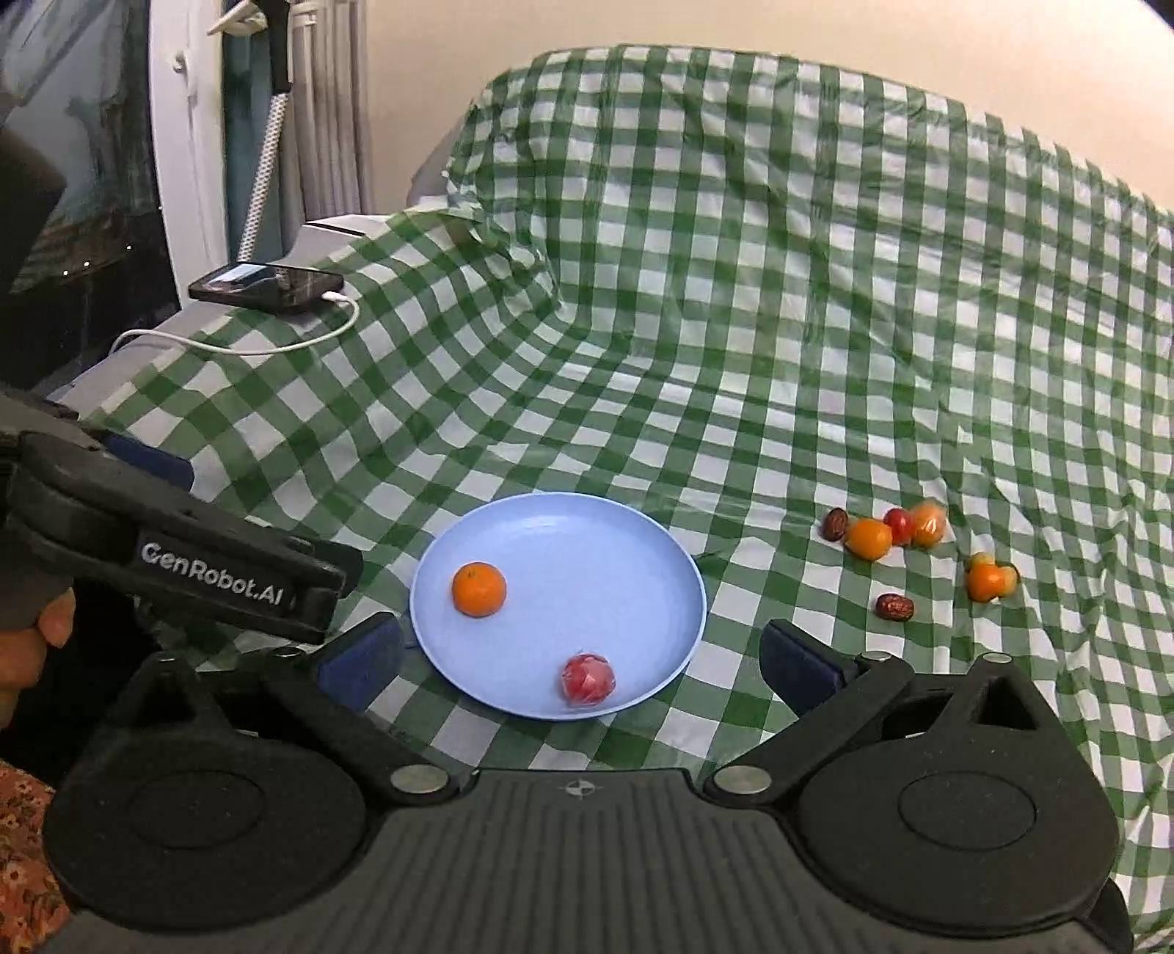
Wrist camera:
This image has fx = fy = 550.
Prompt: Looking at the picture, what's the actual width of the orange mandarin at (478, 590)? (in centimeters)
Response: Approximately 3.8 centimeters.

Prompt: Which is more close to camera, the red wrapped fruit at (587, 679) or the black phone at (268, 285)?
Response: The red wrapped fruit.

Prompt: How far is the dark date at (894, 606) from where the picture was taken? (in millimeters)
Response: Approximately 372 millimeters.

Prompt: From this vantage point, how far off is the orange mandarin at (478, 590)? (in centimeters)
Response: Approximately 35.7 centimeters.

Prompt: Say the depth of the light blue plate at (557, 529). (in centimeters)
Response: Approximately 43.3 centimeters.

